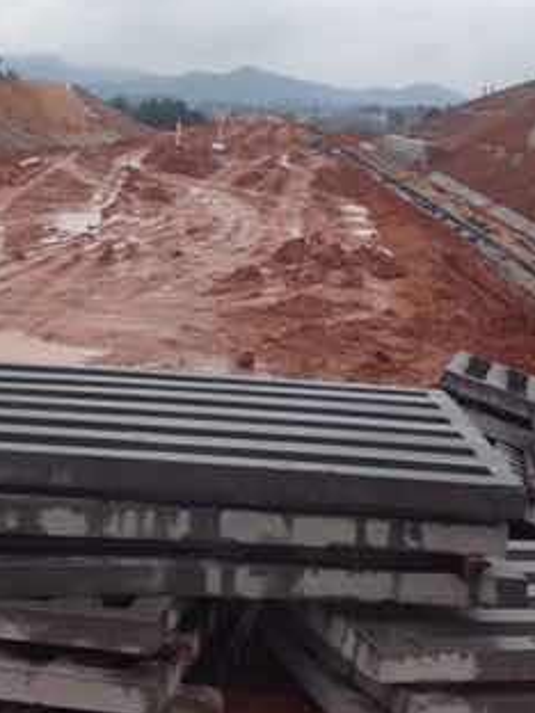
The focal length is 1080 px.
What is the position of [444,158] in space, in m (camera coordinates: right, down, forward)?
(7.62, -8.59, 46.80)

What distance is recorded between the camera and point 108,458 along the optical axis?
389 centimetres

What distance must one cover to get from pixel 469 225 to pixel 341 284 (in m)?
12.0

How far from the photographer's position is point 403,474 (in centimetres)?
398

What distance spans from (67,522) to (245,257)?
14.4 m

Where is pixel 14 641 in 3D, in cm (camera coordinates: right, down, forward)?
(-90, 101, 391)

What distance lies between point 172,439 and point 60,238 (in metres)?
15.5

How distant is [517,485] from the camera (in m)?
3.95

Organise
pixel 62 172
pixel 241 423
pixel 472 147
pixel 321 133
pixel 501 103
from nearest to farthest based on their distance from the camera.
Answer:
pixel 241 423, pixel 62 172, pixel 472 147, pixel 321 133, pixel 501 103

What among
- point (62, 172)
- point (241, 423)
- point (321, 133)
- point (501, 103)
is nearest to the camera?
point (241, 423)

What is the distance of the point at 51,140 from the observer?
5089 centimetres

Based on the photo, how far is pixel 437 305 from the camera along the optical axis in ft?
47.8

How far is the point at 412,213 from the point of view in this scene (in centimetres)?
2600

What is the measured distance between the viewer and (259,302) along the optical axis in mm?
14219

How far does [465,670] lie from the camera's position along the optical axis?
13.1 feet

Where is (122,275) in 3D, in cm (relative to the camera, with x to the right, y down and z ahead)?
(-214, -121, 1582)

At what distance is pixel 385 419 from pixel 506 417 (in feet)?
7.92

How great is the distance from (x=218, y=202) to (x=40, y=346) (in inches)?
567

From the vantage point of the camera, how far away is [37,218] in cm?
2167

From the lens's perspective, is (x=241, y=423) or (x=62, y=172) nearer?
(x=241, y=423)

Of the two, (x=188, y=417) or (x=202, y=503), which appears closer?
(x=202, y=503)

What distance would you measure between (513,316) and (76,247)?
293 inches

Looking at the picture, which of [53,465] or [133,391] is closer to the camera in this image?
[53,465]
